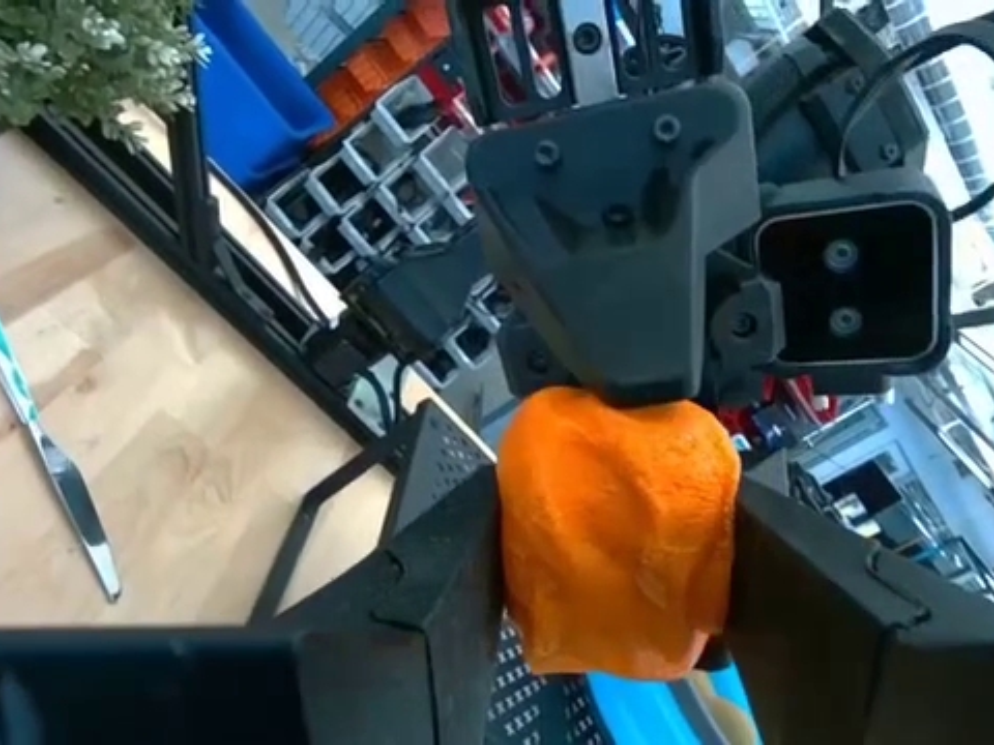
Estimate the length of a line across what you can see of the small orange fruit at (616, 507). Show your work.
Physical size ≈ 3.6 cm
Opposite edges: (608, 672), (621, 409)
Size in pixels = √((621 - 608)² + (672 - 409)²) = 263 px
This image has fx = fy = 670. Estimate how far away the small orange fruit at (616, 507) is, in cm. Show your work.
Depth = focal length × physical size / size in pixels = 670 × 3.6 / 263 = 9.2 cm
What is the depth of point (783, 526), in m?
0.080
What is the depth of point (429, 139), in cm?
207.6
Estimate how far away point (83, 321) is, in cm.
43.6
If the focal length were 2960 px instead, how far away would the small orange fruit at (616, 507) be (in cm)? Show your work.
Depth = focal length × physical size / size in pixels = 2960 × 3.6 / 263 = 40.5 cm
